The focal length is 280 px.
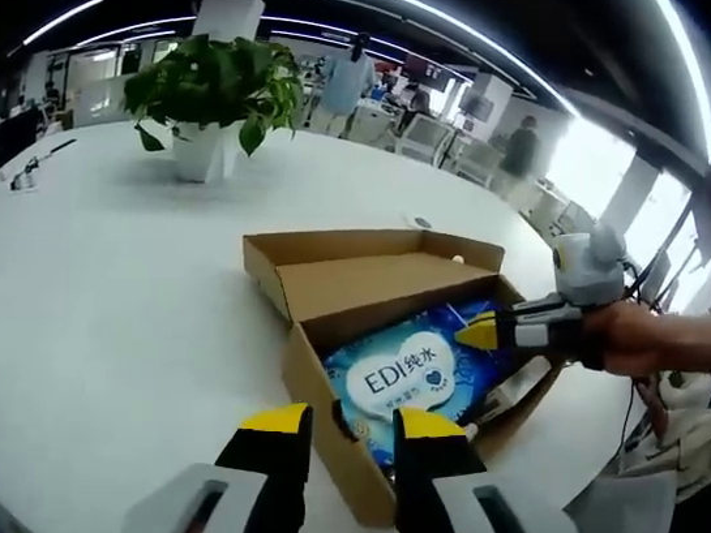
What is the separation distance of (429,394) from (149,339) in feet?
0.901

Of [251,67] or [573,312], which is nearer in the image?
[573,312]

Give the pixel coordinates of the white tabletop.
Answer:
[93,293]

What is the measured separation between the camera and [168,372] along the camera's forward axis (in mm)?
196

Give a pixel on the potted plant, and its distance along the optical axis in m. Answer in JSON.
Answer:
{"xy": [213, 91], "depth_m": 0.313}

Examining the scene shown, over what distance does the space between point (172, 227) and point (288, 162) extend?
377mm

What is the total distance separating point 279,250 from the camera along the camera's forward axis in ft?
1.036

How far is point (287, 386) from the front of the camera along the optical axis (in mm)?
217

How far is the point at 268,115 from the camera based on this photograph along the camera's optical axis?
1.370 feet

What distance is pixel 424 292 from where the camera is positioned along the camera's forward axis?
0.255 meters

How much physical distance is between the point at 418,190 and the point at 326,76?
219.0cm

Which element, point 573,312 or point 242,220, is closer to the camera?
point 573,312

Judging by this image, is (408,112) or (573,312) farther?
(408,112)

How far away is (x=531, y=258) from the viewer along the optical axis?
2.285 feet

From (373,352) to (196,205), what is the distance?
0.372 metres

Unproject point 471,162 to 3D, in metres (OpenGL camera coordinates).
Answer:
(1.330, 1.212, -2.802)

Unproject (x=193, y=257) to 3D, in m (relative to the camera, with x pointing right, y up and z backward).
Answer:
(-0.209, 0.014, -0.312)

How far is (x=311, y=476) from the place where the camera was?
0.172 meters

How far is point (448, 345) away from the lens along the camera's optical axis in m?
0.255
